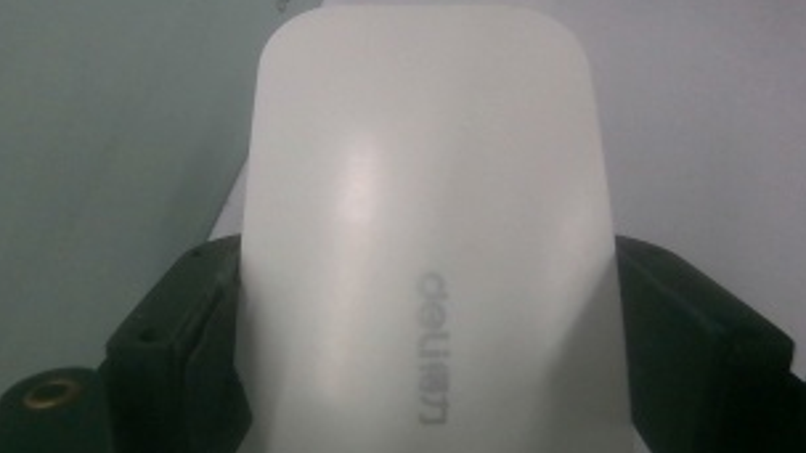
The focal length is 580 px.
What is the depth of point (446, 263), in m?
0.084
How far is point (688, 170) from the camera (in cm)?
16.7
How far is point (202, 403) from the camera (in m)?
0.070
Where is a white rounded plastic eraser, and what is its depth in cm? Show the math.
Position in the image: (430, 351)
Opposite edges: (242, 282), (616, 282)
Apparent span = 616 − 242 = 374 px
Real span ≈ 5.5 cm
Distance from the camera = focal length × real span / apparent span = 580 × 5.5 / 374 = 8.5 cm
